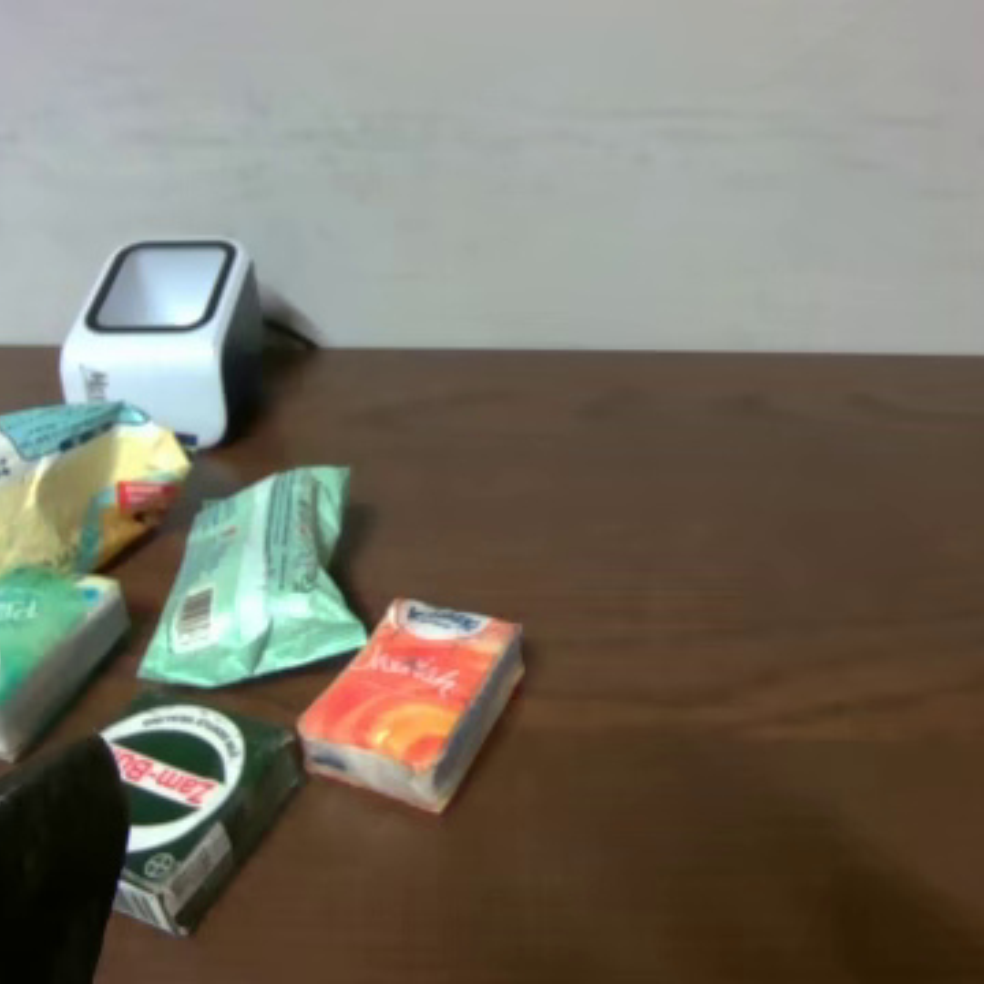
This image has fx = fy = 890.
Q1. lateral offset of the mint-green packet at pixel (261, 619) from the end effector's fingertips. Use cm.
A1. 11.2cm left

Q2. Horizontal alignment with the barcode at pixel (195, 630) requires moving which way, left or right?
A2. left

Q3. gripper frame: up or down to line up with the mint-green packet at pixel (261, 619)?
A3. down

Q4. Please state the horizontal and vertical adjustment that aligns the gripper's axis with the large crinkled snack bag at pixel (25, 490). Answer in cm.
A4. 21.7cm left, 7.7cm down

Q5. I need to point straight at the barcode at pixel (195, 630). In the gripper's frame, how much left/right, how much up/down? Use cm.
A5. 13.7cm left, 11.3cm down

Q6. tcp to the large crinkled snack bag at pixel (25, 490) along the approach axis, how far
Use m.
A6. approx. 0.249m

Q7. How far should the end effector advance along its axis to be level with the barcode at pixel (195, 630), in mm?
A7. approx. 204mm

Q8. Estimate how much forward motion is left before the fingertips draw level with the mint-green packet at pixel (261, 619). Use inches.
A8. approx. 8.1in

